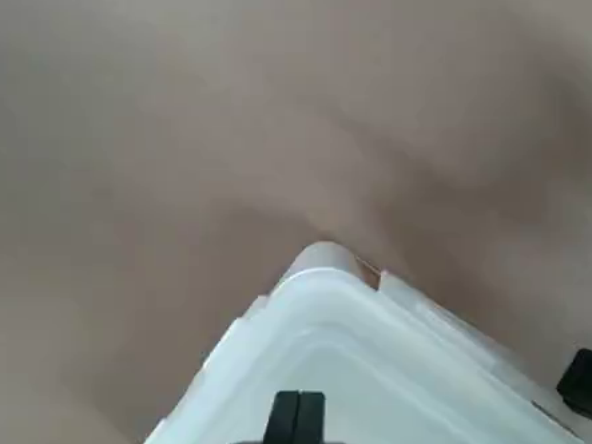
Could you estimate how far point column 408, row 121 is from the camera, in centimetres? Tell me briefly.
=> Around 27.5 centimetres.
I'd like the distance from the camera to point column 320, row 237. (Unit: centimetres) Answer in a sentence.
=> It's 28.6 centimetres away.
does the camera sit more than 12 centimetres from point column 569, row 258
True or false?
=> True.
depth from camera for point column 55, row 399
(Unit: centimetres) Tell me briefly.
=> About 30.9 centimetres.
